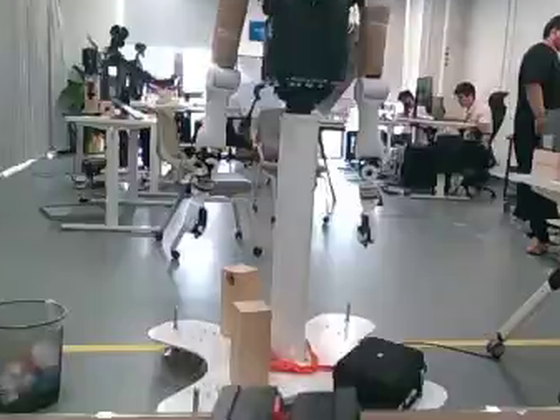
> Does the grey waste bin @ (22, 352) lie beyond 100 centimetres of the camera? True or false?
true
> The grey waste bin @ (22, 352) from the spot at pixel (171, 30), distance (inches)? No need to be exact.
~230 inches
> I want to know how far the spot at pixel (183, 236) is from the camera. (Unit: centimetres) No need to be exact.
Somewhere near 427 centimetres.
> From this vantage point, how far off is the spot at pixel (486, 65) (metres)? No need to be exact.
The spot at pixel (486, 65) sits about 7.08 metres away.
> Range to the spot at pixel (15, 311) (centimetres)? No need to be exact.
I'd say 207 centimetres.
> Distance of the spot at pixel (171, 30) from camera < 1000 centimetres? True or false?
true
